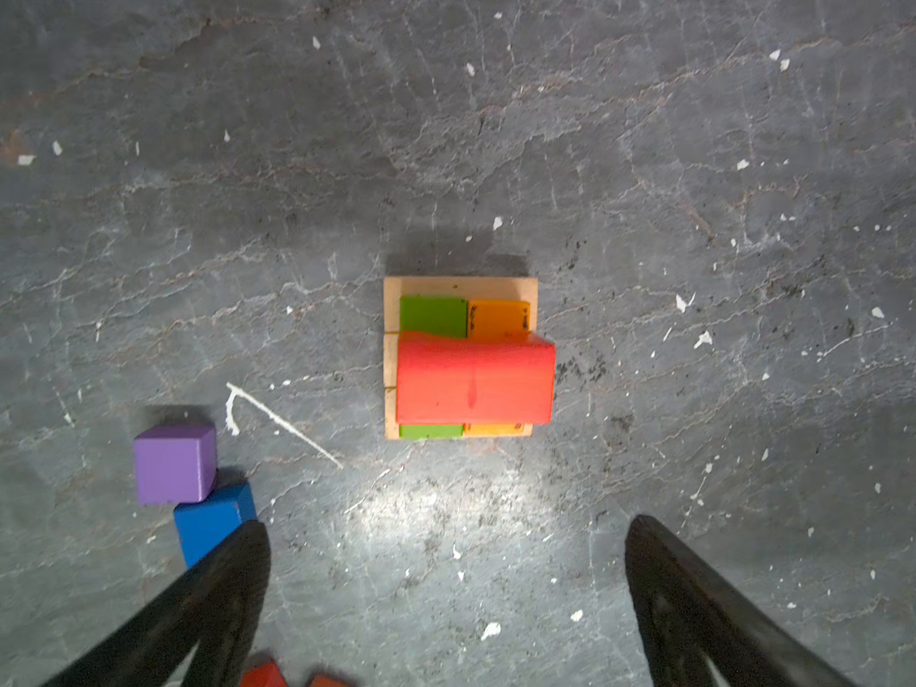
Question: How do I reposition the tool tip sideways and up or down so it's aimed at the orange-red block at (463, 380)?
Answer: 0.3 inches to the right, 0.3 inches up

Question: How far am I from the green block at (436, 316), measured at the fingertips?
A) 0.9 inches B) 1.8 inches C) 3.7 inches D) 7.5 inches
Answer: C) 3.7 inches

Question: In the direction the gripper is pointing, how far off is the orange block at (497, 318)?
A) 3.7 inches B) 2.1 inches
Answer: A) 3.7 inches

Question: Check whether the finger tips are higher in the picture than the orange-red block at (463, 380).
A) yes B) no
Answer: B) no

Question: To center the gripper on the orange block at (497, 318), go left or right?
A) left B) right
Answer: B) right

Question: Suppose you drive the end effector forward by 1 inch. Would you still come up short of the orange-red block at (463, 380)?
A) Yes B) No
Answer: A) Yes

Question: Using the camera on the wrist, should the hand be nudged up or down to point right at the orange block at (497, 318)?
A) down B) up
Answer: B) up

